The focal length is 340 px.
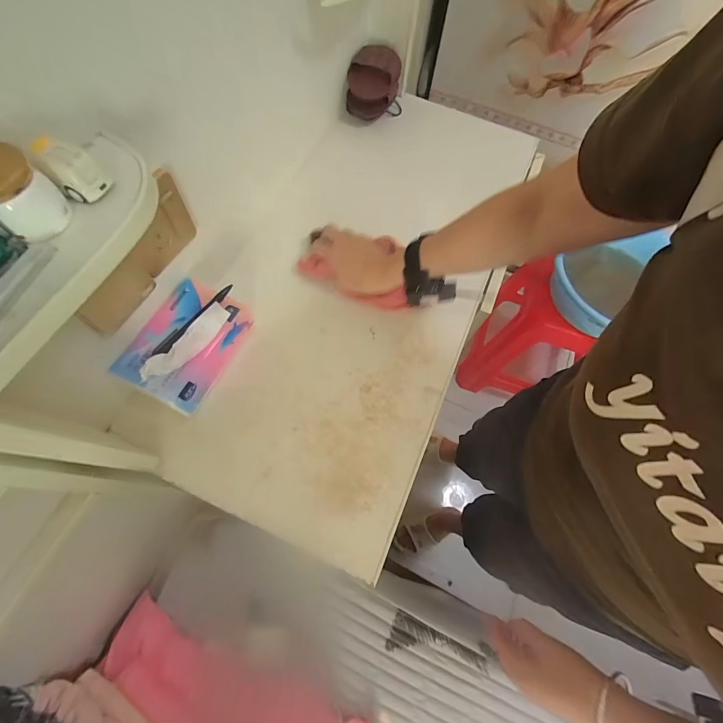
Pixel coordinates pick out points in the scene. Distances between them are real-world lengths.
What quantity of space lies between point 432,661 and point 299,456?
38.9 centimetres

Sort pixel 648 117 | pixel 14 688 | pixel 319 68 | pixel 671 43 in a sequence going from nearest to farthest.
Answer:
pixel 648 117, pixel 14 688, pixel 319 68, pixel 671 43

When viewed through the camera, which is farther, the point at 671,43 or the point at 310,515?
the point at 671,43

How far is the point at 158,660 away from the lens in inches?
19.64

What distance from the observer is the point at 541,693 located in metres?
0.33

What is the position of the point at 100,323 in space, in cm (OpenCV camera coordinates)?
(-27.9, -4.1, 36.6)

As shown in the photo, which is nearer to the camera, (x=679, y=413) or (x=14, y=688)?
(x=679, y=413)

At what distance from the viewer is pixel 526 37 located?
2.496 feet

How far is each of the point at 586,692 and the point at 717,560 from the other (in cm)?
28.8

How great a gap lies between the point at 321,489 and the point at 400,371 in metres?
0.20

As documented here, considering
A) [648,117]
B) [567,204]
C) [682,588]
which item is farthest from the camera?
[567,204]

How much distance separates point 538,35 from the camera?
75.2cm

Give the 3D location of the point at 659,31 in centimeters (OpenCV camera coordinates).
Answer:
(60.7, -67.4, 69.9)

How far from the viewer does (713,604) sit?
14.2 centimetres

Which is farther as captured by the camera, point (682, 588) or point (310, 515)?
point (310, 515)

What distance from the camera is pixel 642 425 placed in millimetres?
166

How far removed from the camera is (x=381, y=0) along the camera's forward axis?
52.2cm

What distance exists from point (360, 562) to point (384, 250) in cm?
43.8

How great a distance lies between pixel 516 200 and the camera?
1.107ft

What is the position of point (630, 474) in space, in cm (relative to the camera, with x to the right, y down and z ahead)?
(13.4, 5.6, 17.1)

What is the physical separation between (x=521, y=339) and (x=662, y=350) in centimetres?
88.8

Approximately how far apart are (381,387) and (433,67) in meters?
0.98

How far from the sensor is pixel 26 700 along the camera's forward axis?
40.1cm
